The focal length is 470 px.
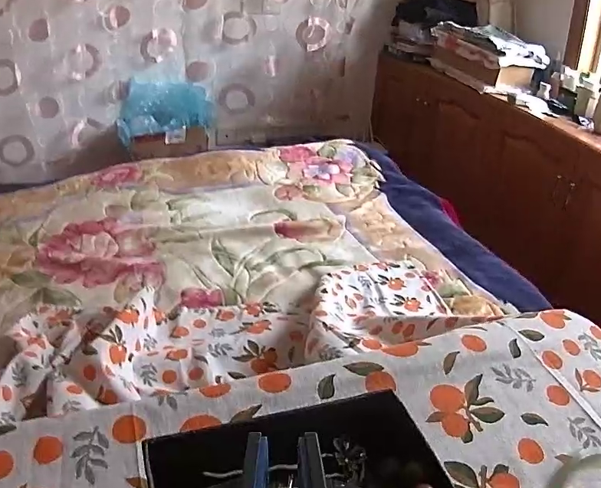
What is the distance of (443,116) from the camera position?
1786 mm

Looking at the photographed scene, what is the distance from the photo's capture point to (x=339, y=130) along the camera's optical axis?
2.19 meters

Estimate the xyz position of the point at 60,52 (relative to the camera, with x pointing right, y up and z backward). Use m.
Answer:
(-0.893, 0.779, -1.546)

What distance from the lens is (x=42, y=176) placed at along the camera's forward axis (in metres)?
1.74

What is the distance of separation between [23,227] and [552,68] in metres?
1.88

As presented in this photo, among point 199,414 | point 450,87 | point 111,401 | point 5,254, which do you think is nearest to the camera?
point 199,414

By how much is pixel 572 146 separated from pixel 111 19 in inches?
65.46

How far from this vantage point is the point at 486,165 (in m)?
1.61

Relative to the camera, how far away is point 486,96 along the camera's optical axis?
1.56m

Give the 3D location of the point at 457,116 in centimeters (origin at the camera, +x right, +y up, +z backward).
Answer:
(60.0, 50.9, -171.8)

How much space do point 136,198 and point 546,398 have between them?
102.3cm

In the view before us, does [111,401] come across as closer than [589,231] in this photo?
Yes

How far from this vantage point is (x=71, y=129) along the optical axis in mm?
1716

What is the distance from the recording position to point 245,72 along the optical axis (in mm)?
1898

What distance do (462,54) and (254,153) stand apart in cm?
92.5

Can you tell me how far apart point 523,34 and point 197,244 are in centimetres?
169.8

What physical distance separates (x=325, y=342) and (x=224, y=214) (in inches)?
21.49

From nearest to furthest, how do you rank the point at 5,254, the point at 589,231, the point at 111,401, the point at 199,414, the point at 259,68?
the point at 199,414 → the point at 111,401 → the point at 5,254 → the point at 589,231 → the point at 259,68

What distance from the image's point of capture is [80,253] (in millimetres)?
905

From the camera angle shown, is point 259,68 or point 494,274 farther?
point 259,68

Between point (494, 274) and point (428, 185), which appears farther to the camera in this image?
point (428, 185)

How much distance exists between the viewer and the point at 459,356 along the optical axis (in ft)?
1.08

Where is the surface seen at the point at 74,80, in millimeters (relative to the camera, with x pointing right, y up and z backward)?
(-863, 677, -1630)
